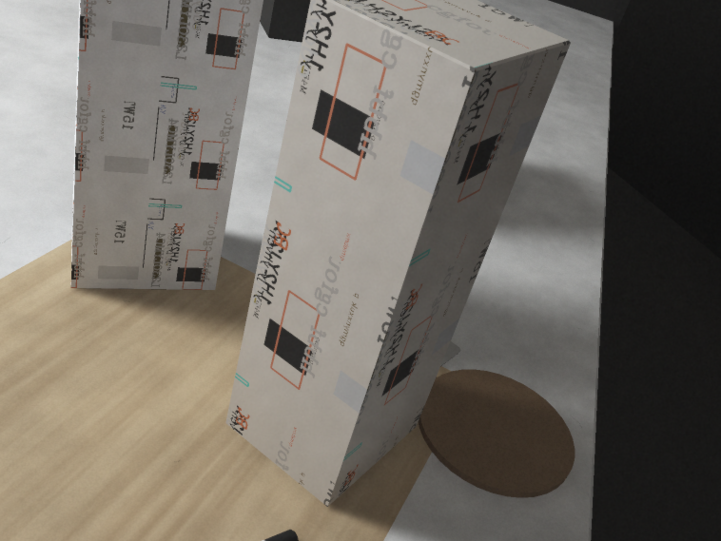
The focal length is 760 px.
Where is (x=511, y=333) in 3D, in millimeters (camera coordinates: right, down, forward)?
(96, 40, 486)

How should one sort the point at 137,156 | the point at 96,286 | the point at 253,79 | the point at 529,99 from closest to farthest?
1. the point at 529,99
2. the point at 137,156
3. the point at 96,286
4. the point at 253,79

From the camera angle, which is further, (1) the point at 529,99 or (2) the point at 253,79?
(2) the point at 253,79

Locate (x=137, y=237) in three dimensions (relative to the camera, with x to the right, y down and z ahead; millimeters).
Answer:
(-120, -18, 412)

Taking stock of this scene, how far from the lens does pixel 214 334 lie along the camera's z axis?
1.373 ft

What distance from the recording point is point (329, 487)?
33.7 cm

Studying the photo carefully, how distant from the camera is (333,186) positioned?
0.276 metres

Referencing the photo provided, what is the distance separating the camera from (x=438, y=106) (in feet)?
0.783

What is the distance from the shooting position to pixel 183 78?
1.198 feet

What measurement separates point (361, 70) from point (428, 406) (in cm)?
21.1

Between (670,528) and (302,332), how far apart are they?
5.109 feet

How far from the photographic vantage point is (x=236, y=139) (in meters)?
0.392

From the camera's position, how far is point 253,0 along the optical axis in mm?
352

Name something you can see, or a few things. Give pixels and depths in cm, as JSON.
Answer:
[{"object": "box", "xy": [380, 218], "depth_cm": 26.8}, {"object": "coaster", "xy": [496, 434], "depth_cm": 40.2}]

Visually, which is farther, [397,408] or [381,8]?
[397,408]

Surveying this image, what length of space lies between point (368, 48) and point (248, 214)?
0.292m

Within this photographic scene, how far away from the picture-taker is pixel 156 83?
0.363 meters

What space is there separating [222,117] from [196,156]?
2.5 cm
